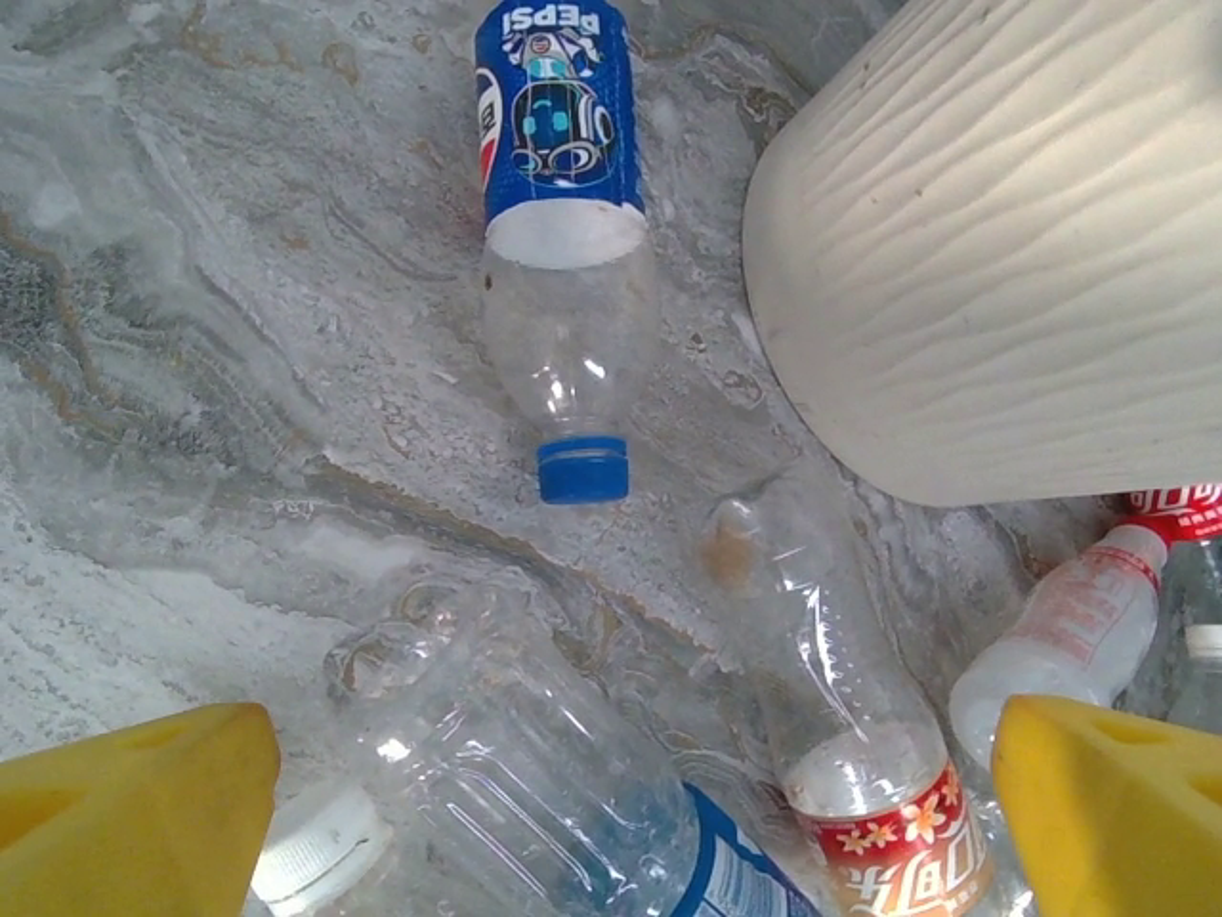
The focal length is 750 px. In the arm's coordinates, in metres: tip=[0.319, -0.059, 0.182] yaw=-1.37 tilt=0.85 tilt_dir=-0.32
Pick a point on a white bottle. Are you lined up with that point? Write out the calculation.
White bottle: at (1079, 639)
Spot straight below the gripper: (372, 693)
Error right in the image ≈ 0.291 m
Error up in the image ≈ 0.018 m
Image right, in the arm's axes = (cos(yaw), sin(yaw)) = (cos(-1.37), sin(-1.37)) = (0.199, -0.980)
Image up, in the arm's axes = (-sin(yaw), cos(yaw)) = (0.980, 0.199)
Move = error right * image right + error up * image up = 0.291 * (0.199, -0.980) + 0.018 * (0.980, 0.199) = (0.076, -0.282) m
Goal = tip + move = (0.319, -0.059) + (0.076, -0.282) = (0.395, -0.341) m
Length of the move = sqrt(0.076^2 + (-0.282)^2) = 0.292 m
Lined up (within 0.02 m)? 0.292 >= 0.02, so no
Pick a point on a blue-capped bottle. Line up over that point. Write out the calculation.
Blue-capped bottle: at (569, 276)
Spot straight below the gripper: (372, 693)
Error right in the image ≈ 0.043 m
Error up in the image ≈ 0.132 m
Image right, in the arm's axes = (cos(yaw), sin(yaw)) = (cos(-1.37), sin(-1.37)) = (0.199, -0.980)
Image up, in the arm's axes = (-sin(yaw), cos(yaw)) = (0.980, 0.199)
Move = error right * image right + error up * image up = 0.043 * (0.199, -0.980) + 0.132 * (0.980, 0.199) = (0.138, -0.016) m
Goal = tip + move = (0.319, -0.059) + (0.138, -0.016) = (0.457, -0.075) m
Length of the move = sqrt(0.138^2 + (-0.016)^2) = 0.139 m
Lined up already (within 0.02 m)? 0.139 >= 0.02, so no
